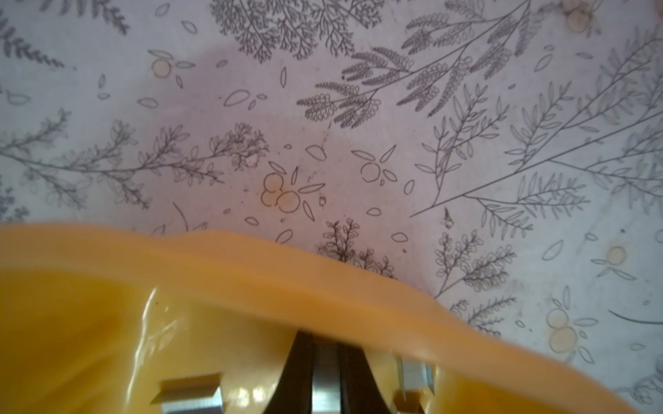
> What's the spatial distance between pixel (375, 250) and pixel (228, 375) in mm? Leave out the unit.
79
> In this picture, how far from the camera is pixel (375, 250) in mm? Leave out the unit.
99
> What's the camera's distance to pixel (444, 111) in mm? Leave out the unit.
99
> I'm wondering how far pixel (481, 155) is from pixel (175, 170). Report lengths in mm. Leave out the unit.
130
> Let me check the distance from pixel (371, 20) to pixel (444, 111). Report lengths in mm. Leave out the unit.
47
> Please tell me the depth of pixel (371, 20) as seen from the camera. Report lengths in mm. Leave out the unit.
96
